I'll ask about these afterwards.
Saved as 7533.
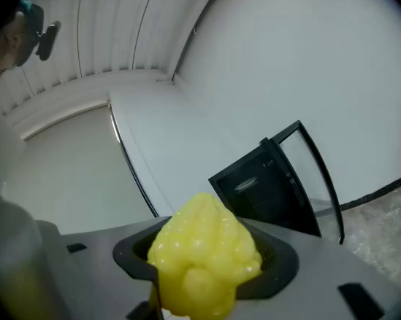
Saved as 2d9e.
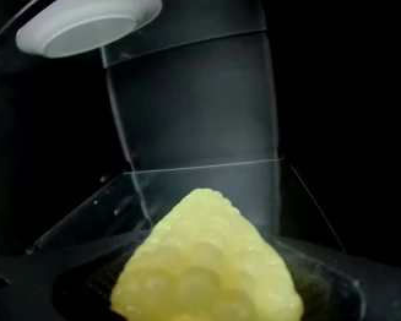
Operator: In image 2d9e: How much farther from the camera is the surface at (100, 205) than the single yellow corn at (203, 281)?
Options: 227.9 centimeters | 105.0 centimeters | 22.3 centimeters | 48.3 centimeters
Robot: 22.3 centimeters
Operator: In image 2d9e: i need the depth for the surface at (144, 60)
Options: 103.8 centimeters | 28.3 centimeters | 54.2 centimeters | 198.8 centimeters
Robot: 28.3 centimeters
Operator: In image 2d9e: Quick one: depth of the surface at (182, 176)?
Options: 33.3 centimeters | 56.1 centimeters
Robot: 33.3 centimeters
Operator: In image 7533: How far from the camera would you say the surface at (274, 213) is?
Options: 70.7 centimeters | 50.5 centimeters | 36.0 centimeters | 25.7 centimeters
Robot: 70.7 centimeters
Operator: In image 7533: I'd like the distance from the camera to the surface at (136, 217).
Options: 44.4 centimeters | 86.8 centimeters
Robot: 86.8 centimeters
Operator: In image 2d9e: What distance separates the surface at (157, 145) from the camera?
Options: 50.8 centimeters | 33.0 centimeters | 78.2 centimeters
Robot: 33.0 centimeters
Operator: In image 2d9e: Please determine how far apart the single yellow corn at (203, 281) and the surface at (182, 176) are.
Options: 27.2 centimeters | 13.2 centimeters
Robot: 27.2 centimeters
